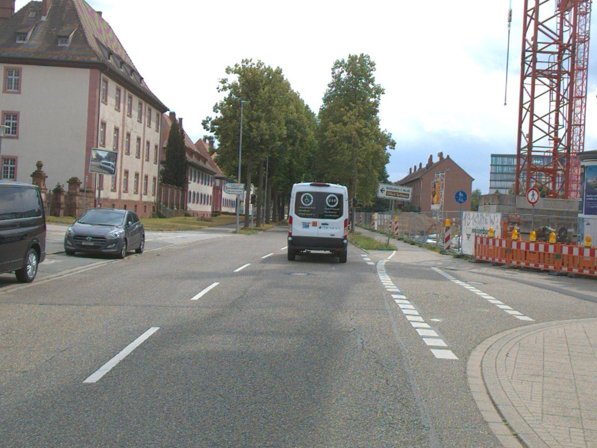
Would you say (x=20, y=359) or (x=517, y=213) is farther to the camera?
(x=517, y=213)

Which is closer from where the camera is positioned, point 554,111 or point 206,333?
point 206,333

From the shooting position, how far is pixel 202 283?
49.0ft

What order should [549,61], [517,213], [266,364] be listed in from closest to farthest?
1. [266,364]
2. [517,213]
3. [549,61]

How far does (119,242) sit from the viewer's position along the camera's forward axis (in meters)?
21.3

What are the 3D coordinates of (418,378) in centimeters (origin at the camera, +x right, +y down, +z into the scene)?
(114, 141, 651)

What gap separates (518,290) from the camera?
16365mm

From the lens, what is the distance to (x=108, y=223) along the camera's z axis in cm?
2397

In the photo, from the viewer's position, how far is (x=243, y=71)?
170 ft

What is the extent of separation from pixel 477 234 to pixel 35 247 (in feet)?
59.8

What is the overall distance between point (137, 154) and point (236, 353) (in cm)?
6221

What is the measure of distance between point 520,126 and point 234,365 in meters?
30.5

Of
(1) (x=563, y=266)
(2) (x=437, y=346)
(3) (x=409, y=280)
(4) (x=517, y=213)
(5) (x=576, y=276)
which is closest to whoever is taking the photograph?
(2) (x=437, y=346)

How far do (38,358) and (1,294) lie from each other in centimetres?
584

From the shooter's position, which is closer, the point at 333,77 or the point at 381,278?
the point at 381,278

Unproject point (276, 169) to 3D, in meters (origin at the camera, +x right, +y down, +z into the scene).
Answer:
(-2.40, -5.78, 76.09)

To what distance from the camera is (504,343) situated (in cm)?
867

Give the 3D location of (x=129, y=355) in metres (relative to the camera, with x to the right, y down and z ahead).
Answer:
(-1.78, 1.32, 7.26)

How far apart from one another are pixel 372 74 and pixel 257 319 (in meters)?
61.3

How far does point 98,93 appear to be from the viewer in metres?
54.1

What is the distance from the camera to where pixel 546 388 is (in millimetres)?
6215

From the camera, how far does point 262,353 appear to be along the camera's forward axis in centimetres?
743

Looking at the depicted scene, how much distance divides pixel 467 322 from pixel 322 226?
38.0 feet
